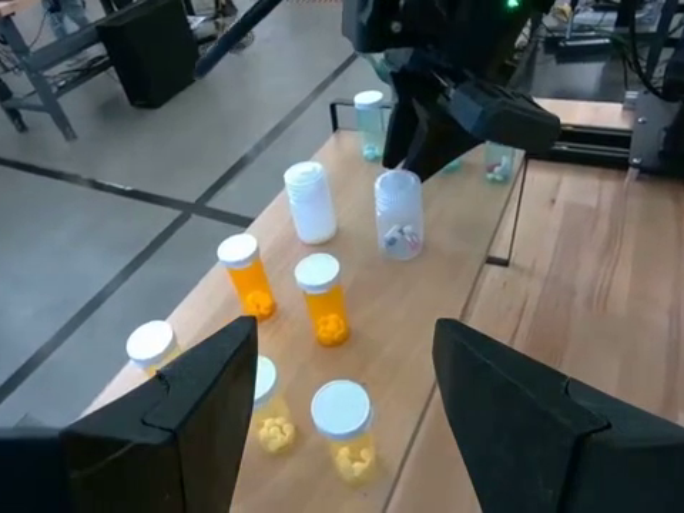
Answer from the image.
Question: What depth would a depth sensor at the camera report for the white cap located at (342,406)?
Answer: 0.201 m.

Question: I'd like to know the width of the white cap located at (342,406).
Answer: 0.027 m.

